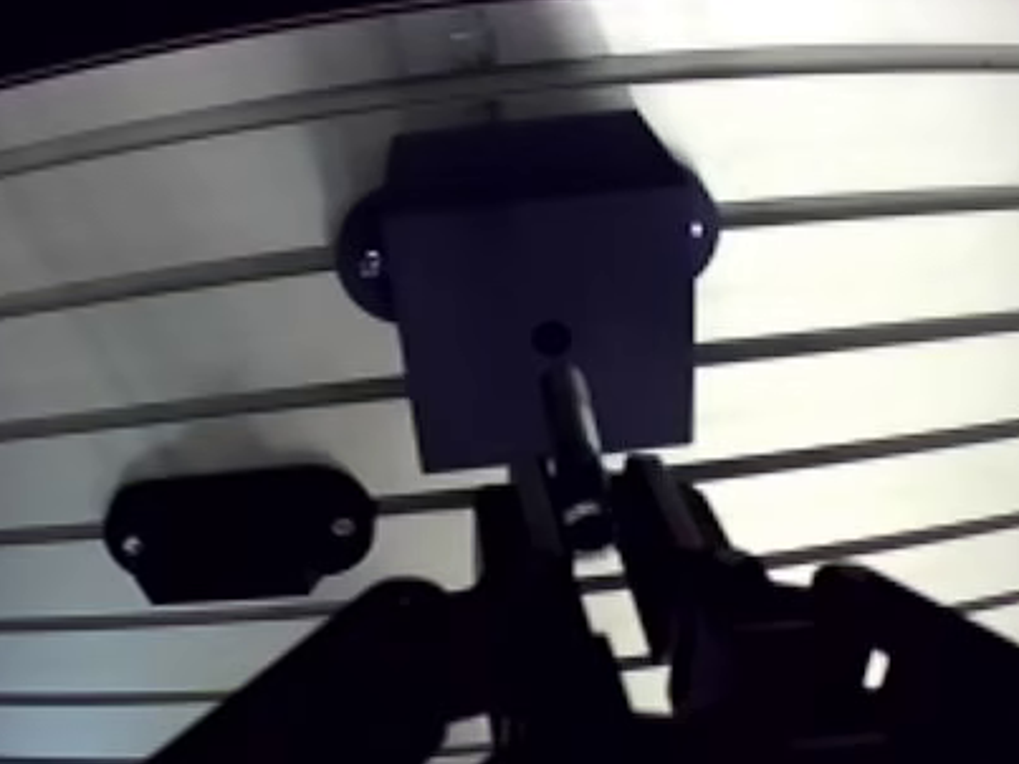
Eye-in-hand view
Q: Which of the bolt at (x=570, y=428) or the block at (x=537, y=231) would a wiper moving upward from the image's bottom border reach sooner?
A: the bolt
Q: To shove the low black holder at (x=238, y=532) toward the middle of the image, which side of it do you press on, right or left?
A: left
